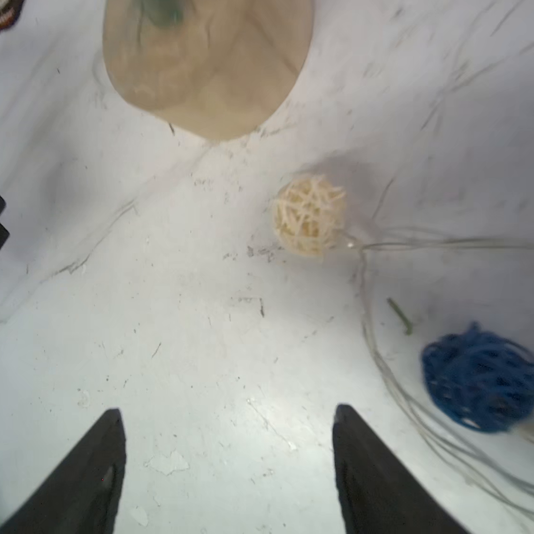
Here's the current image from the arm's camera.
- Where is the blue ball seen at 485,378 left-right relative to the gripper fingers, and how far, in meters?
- Right: 0.081 m
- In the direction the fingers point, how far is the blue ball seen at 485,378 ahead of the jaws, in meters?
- 0.010 m
